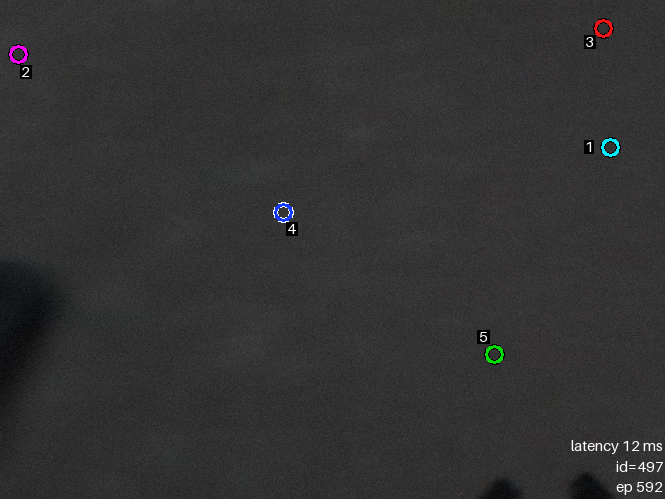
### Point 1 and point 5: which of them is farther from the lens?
The farther one is point 1.

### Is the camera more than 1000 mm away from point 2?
no

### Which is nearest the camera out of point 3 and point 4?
Point 4 sits closer.

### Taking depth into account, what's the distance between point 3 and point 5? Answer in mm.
Around 241 mm, point to point.

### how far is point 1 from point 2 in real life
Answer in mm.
About 334 mm apart.

